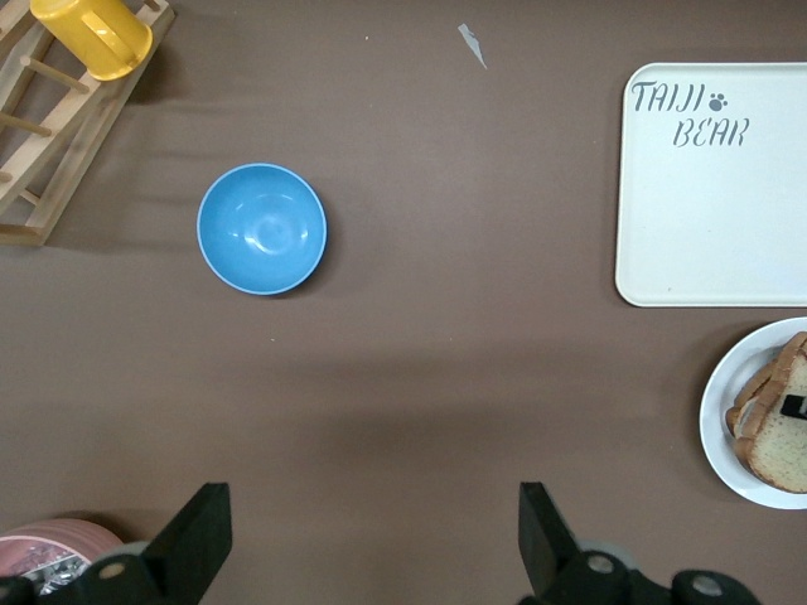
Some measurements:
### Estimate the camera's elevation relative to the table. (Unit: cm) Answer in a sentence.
It's 56 centimeters up.

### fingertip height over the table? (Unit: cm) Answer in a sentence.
I'd estimate 40 centimeters.

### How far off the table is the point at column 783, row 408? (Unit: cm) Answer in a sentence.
It's 6 centimeters up.

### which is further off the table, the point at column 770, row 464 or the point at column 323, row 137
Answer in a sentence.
The point at column 770, row 464 is higher.

